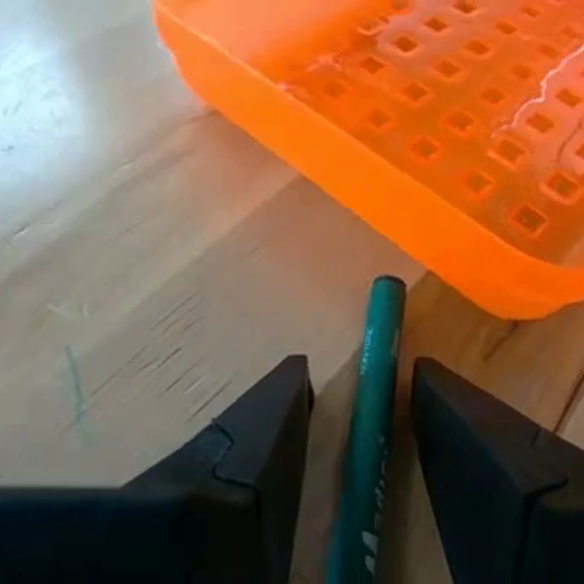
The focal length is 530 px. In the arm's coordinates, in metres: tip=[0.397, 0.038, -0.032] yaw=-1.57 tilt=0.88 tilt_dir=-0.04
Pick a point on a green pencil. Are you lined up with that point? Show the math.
Green pencil: pixel (377, 390)
Spot straight below the gripper: (365, 388)
Error right in the image: about 0.001 m
Error up in the image: about -0.003 m
Image right, in the arm's axes = (cos(yaw), sin(yaw)) = (cos(-1.57), sin(-1.57)) = (0.001, -1.000)
Image up, in the arm's axes = (-sin(yaw), cos(yaw)) = (1.000, 0.001)
Move = error right * image right + error up * image up = 0.001 * (0.001, -1.000) + (-0.003) * (1.000, 0.001) = (-0.003, -0.001) m
New position = tip + move = (0.397, 0.038) + (-0.003, -0.001) = (0.394, 0.037) m
Distance to move = sqrt((-0.003)^2 + (-0.001)^2) = 0.003 m
Lined up (within 0.02 m)? 0.003 < 0.02, so yes
